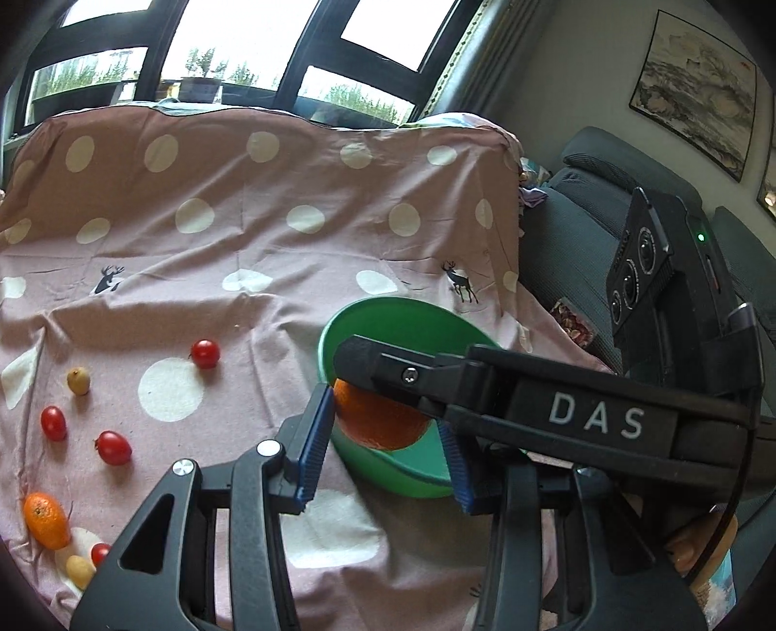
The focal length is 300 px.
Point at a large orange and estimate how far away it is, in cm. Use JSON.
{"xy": [376, 421], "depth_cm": 10.9}
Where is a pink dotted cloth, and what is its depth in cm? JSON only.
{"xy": [152, 233], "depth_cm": 32.5}
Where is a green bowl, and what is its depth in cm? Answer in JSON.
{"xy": [413, 472], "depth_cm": 16.3}
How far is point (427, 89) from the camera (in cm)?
108.3
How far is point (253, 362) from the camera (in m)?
0.26
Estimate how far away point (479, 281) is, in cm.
60.7
